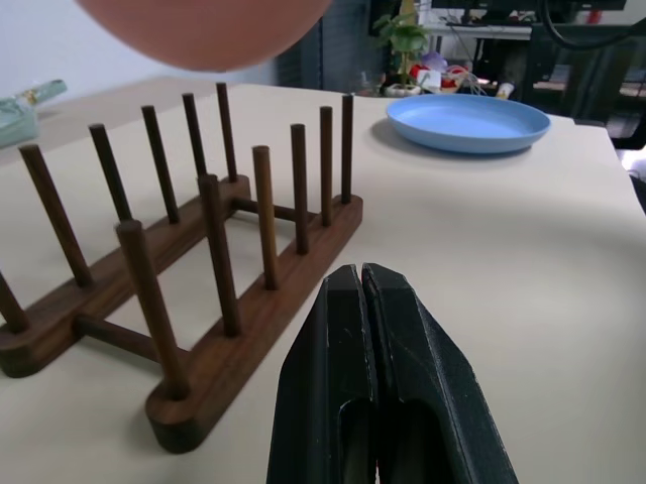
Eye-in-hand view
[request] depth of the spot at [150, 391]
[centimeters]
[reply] It's 18.5 cm away.
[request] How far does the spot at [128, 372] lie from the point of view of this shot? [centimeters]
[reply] It's 19.4 cm away.
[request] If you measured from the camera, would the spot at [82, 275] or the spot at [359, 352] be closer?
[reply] The spot at [359, 352] is closer to the camera.
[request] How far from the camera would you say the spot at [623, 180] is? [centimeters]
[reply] It's about 39.1 cm away.
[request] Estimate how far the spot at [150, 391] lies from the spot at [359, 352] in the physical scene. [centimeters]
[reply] 15.6 cm or so.
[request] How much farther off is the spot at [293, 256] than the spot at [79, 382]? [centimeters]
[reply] I'd say 6.6 cm.
